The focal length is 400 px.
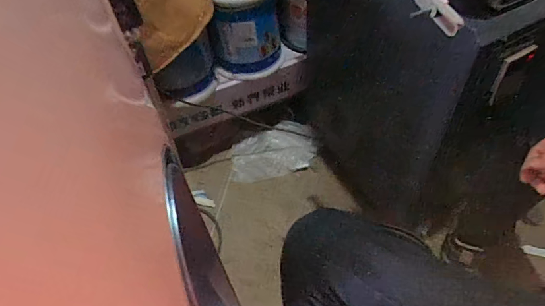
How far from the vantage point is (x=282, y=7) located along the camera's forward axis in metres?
1.104

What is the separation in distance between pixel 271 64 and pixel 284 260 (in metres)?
0.712

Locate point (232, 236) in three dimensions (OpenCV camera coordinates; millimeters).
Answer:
(-114, 239, 1147)

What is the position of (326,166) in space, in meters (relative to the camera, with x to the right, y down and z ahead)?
(0.180, 0.045, 1.327)

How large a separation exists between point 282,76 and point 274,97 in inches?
3.05

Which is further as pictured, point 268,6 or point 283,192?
point 283,192

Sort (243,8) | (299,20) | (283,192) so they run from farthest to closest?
(283,192) → (299,20) → (243,8)

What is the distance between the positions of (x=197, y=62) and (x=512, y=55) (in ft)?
2.437

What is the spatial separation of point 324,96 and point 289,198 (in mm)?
345

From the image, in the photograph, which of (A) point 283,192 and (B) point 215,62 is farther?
(A) point 283,192

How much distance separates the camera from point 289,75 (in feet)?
3.973

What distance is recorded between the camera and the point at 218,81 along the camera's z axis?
1143mm

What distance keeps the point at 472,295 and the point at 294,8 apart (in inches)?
34.06

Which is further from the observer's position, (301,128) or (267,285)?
(301,128)

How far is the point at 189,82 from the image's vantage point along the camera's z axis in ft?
3.682

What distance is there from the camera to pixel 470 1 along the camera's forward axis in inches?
23.97

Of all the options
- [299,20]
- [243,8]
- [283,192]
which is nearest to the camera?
[243,8]

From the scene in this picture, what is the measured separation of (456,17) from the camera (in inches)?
20.41

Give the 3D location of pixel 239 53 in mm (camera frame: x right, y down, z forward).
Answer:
(-91, -273, 1099)

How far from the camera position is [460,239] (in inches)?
39.30

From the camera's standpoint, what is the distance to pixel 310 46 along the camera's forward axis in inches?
47.25

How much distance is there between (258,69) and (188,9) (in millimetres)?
279

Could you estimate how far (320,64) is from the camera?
1.228 metres
